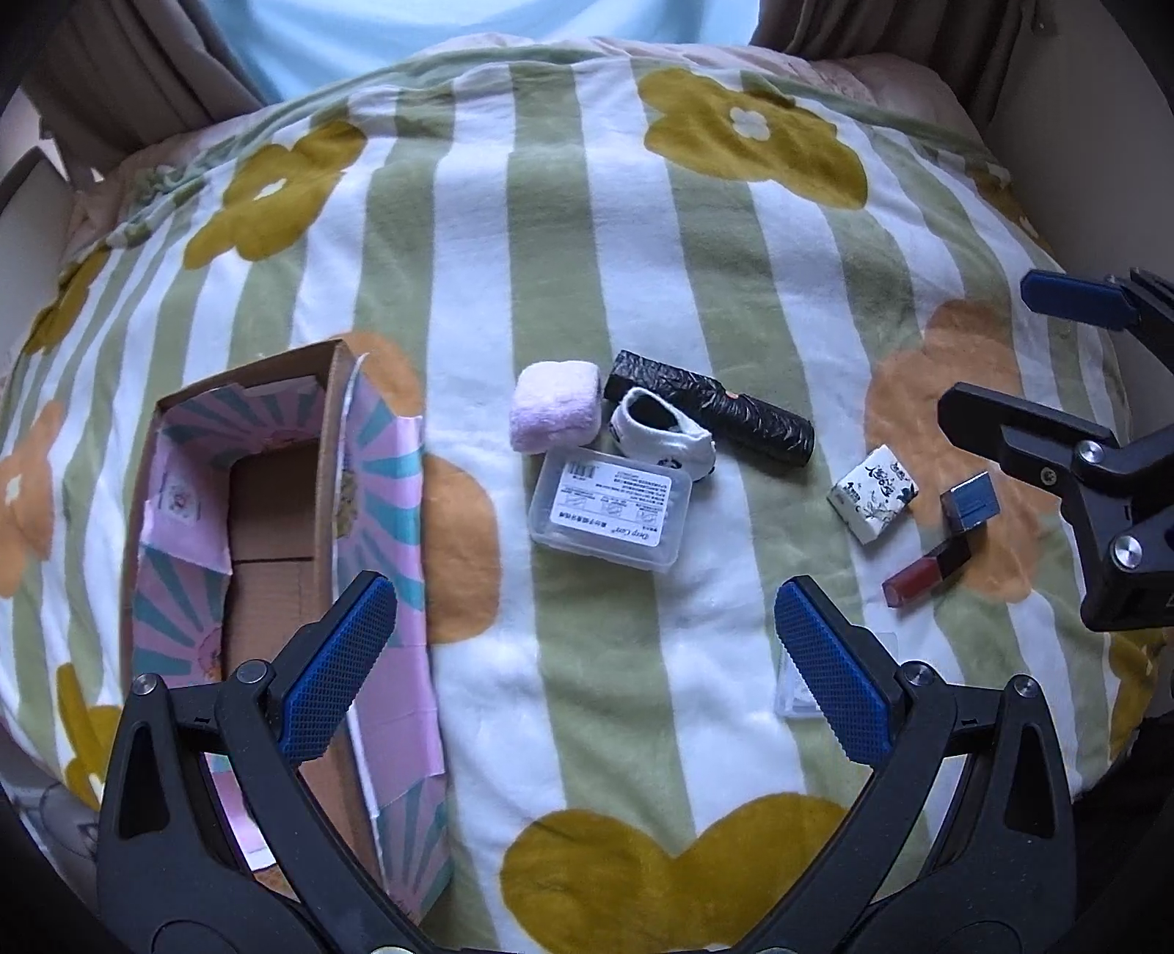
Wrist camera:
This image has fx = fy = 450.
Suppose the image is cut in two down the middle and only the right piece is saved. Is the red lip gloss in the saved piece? Yes
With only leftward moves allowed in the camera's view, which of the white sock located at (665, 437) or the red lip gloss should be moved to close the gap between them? The red lip gloss
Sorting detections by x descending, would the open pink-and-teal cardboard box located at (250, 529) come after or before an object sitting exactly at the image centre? After
